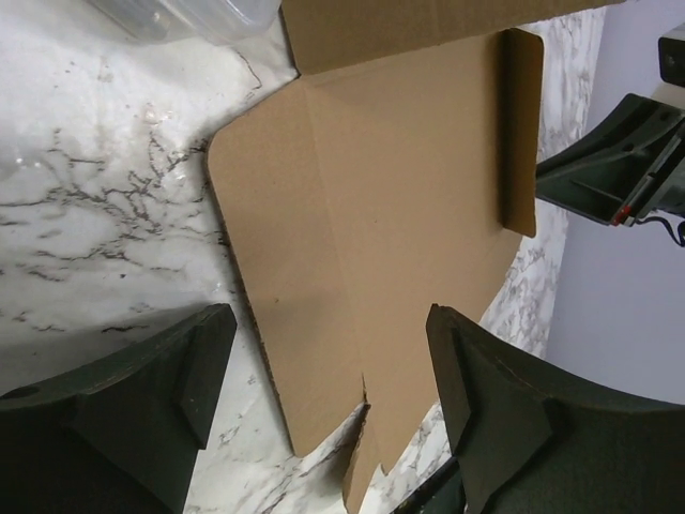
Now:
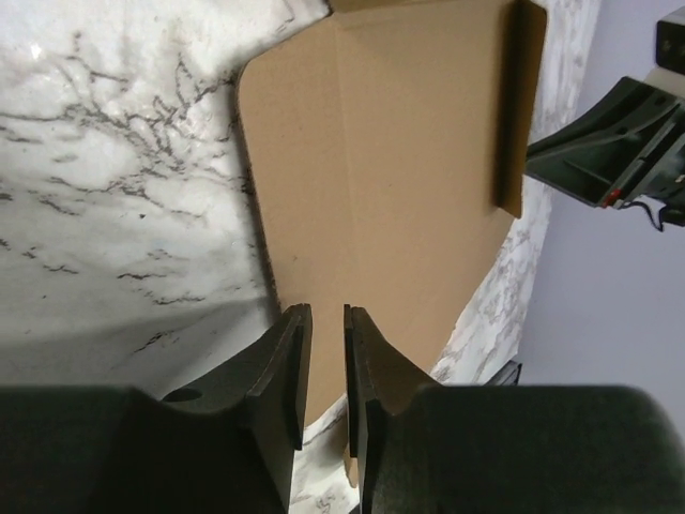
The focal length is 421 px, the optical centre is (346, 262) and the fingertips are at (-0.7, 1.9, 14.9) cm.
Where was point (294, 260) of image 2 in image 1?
[276, 301]
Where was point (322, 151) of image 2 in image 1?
[298, 200]
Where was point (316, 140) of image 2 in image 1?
[290, 191]
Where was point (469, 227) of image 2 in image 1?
[472, 249]
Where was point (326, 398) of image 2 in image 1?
[323, 430]
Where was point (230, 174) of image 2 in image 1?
[206, 229]
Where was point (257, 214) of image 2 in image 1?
[234, 263]
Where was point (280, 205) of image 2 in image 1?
[258, 253]
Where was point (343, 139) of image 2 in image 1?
[319, 186]
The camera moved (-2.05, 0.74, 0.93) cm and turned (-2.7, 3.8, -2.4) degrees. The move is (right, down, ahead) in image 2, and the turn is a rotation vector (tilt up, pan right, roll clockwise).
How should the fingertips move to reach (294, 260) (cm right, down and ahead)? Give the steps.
Same point in image 1: (276, 301)
Lens distortion: small
Without the rotation = (276, 301) rotated by (2.7, -3.8, 2.4) degrees = (246, 278)
Shift in x = 246 - 294 = -48 px
Pixels from centre = 246 - 346 = -100 px
Depth = (focal length * move right - pixels from centre * move ahead) / shift = (421 * (-2.05) - (-100) * 0.93) / (-48) = (-863.05 - (-93)) / (-48) = -770.05 / (-48) = 16.0 cm
Right of the camera = (x - centre x) * depth / focal length = (294 - 346) * 16.0 / 421 = -2.0 cm
Down from the camera = (y - centre y) * depth / focal length = (260 - 262) * 16.0 / 421 = -0.1 cm
Offset = (right, down, depth) - fingertips = (-2.0, -0.1, 16.0) - (-0.7, 1.9, 14.9) = (-1.3, -2.0, 1.1) cm
Between the fingers? no
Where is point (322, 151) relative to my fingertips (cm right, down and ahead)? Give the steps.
Same point in image 1: (298, 200)
Lens distortion: small
Without the rotation = (298, 200) rotated by (2.7, -3.8, 2.4) degrees = (272, 176)
Shift in x = 272 - 322 = -50 px
Pixels from centre = 272 - 346 = -74 px
Depth = (focal length * move right - pixels from centre * move ahead) / shift = (421 * (-2.05) - (-74) * 0.93) / (-50) = (-863.05 - (-68.82)) / (-50) = -794.23 / (-50) = 15.9 cm
Right of the camera = (x - centre x) * depth / focal length = (322 - 346) * 15.9 / 421 = -0.9 cm
Down from the camera = (y - centre y) * depth / focal length = (151 - 262) * 15.9 / 421 = -4.2 cm
Offset = (right, down, depth) - fingertips = (-0.9, -4.2, 15.9) - (-0.7, 1.9, 14.9) = (-0.2, -6.1, 1.0) cm
Between the fingers? no
